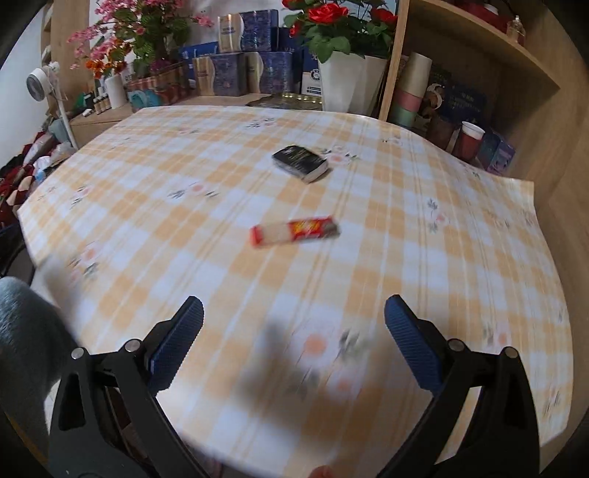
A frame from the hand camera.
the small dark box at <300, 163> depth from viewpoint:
28.3 cm
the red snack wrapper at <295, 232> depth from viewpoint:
21.7 cm
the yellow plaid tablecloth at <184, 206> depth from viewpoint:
24.5 cm
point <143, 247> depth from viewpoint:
20.2 cm
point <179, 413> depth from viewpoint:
10.9 cm
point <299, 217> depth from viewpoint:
24.3 cm
